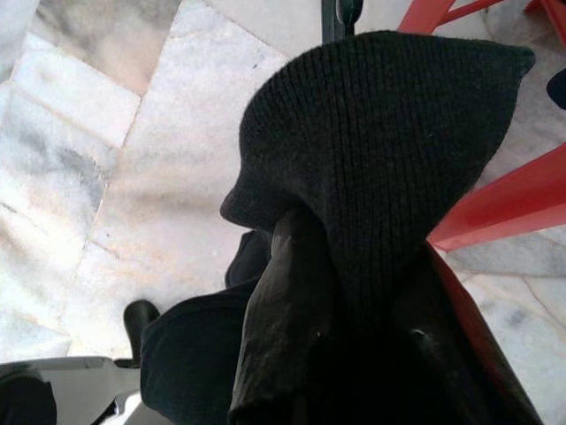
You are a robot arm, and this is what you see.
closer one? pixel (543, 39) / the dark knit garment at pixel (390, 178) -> the dark knit garment at pixel (390, 178)
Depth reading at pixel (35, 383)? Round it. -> 33 cm
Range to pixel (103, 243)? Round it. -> 67 cm
